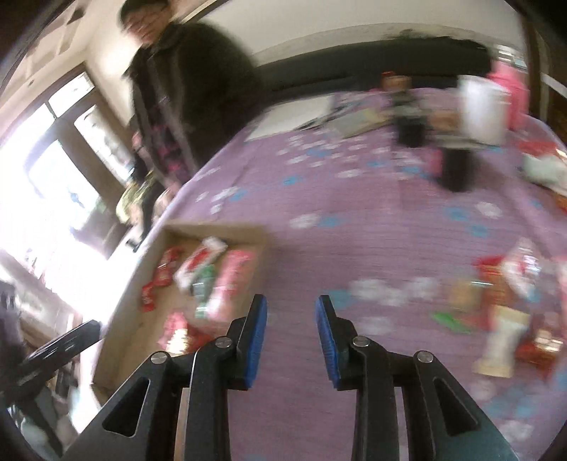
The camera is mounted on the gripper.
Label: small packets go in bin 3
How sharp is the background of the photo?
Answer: Soft and blurry
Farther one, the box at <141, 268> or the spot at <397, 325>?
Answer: box at <141, 268>
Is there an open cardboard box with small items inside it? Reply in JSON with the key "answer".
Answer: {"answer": "yes"}
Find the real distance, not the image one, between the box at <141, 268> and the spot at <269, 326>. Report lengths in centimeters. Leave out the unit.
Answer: 22.2
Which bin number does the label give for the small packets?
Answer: Bin 3
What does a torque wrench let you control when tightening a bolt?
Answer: It lets you control how much turning force is applied to the bolt.
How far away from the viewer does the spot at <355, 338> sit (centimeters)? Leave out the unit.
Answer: 7.6
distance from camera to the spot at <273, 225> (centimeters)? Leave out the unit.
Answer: 26.6
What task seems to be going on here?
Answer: Small colourful items seem to be getting sorted or packed by a gripper.
